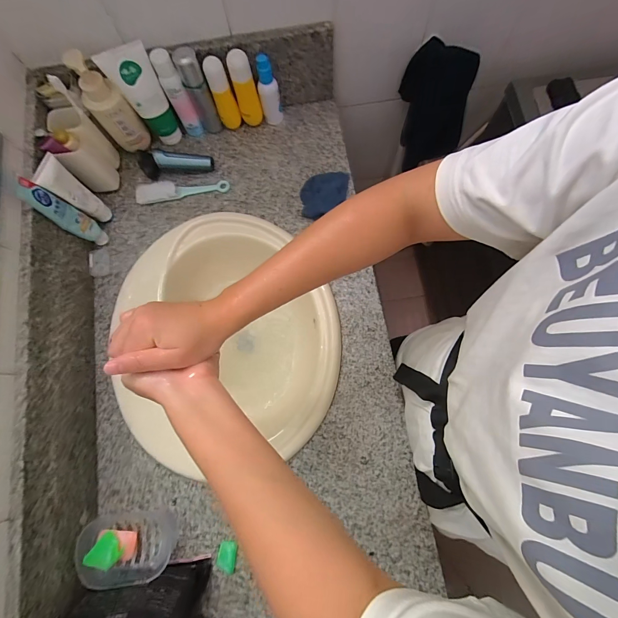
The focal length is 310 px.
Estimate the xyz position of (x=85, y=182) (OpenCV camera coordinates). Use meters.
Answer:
(-0.479, -0.270, 0.699)

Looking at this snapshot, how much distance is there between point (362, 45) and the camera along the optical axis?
0.726 meters

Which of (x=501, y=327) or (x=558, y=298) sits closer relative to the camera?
(x=558, y=298)

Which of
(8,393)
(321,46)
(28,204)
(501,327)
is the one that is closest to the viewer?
(501,327)

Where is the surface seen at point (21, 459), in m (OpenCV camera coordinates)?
(-0.423, 0.223, 0.467)

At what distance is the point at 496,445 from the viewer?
226 mm

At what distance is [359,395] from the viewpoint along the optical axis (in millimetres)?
595

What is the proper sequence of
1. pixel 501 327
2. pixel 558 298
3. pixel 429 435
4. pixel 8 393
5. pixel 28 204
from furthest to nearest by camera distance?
1. pixel 28 204
2. pixel 8 393
3. pixel 429 435
4. pixel 501 327
5. pixel 558 298

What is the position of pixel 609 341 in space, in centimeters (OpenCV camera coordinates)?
(18.0, 2.0, 17.7)

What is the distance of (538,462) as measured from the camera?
0.185m

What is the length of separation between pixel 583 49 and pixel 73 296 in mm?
1274

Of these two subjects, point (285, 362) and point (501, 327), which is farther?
point (285, 362)

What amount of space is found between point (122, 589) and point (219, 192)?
0.755m

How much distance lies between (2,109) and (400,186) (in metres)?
0.847

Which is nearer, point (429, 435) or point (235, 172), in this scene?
point (429, 435)

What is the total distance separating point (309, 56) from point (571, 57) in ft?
2.164

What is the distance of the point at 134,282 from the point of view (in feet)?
2.189

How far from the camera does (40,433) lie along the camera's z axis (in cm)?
50.3

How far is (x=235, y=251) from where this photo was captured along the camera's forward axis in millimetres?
708

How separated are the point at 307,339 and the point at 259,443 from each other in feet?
1.314

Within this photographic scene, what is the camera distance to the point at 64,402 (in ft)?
1.768

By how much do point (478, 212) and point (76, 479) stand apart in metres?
0.753

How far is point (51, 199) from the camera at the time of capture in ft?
1.947
